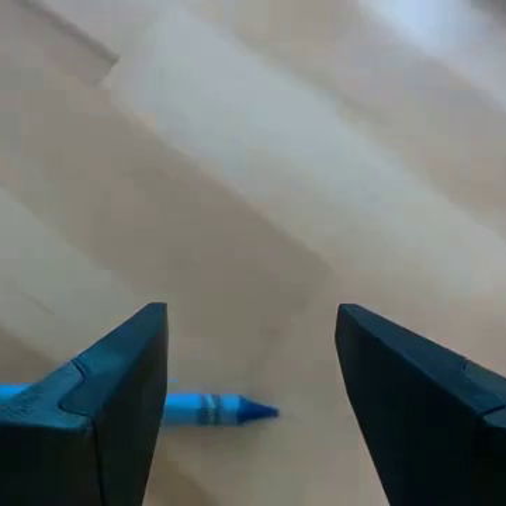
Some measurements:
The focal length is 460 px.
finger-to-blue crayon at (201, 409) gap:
37 mm.
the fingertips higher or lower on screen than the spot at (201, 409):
Higher.
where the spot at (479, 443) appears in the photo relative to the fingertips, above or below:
Below.
